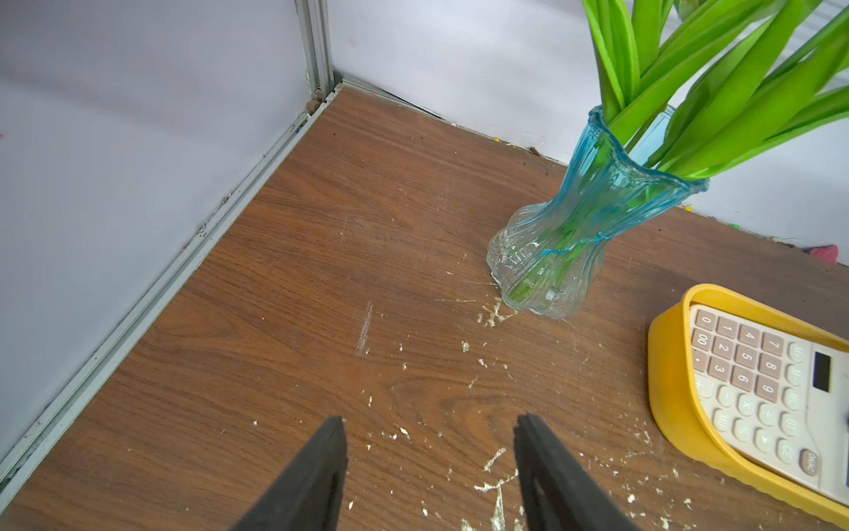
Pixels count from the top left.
- What lateral offset do the fingertips have to make up to be aligned with the vase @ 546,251? A rough figure will do. Use a full sentence.
- The horizontal offset in the image from the tool tip to the vase is 0.11 m right.
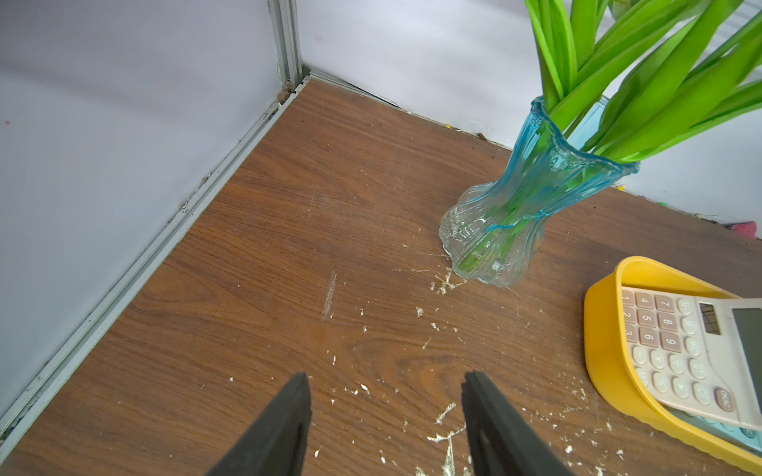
- What lateral offset do the fingertips have to make up to be aligned with the calculator @ 694,339? A rough figure will do. Use a full sentence.
- The horizontal offset in the image from the tool tip to the calculator @ 694,339 is 0.32 m right.
